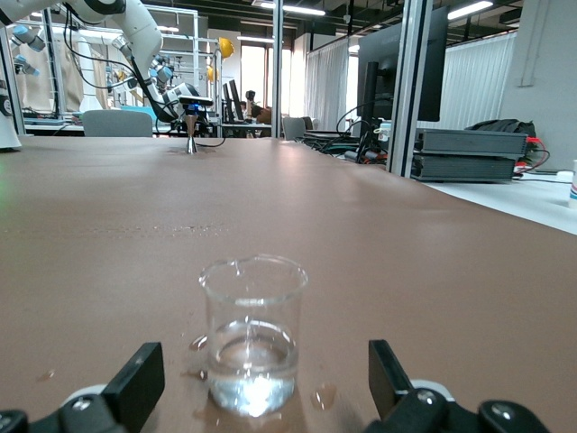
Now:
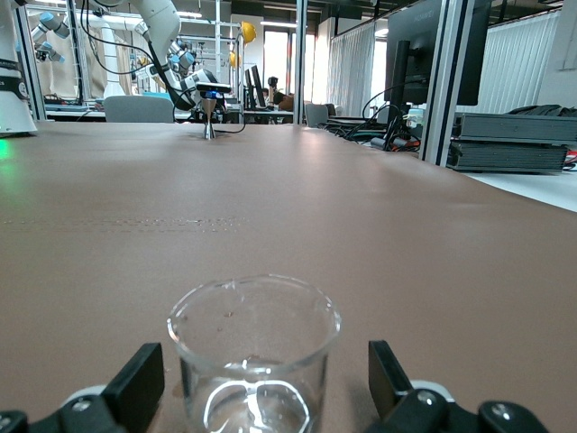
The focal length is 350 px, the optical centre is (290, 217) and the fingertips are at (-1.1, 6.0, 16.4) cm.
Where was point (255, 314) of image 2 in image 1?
[252, 282]
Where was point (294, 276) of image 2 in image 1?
[279, 256]
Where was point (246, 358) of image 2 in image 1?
[247, 315]
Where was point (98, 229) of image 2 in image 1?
[93, 237]
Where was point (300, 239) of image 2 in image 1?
[282, 241]
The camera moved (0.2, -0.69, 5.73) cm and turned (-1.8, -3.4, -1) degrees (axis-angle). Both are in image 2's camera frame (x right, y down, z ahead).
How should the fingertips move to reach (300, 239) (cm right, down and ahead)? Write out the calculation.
In image 1: (282, 241)
Lens distortion: small
Corrected for the turn = (282, 241) rotated by (1.8, 3.4, 1) degrees = (302, 230)
Shift in y = 230 - 239 = -9 px, too small to triangulate
Estimated depth: about 32.0 cm
Right of the camera = (x - centre x) * depth / focal length = (300 - 290) * 32.0 / 350 = 0.9 cm
Down from the camera = (y - centre y) * depth / focal length = (239 - 217) * 32.0 / 350 = 2.0 cm
From the fingertips = (right, down, depth) - fingertips = (0.9, 2.0, 32.0) - (-1.1, 6.0, 16.4) = (2.0, -4.0, 15.6) cm
Between the fingers? no
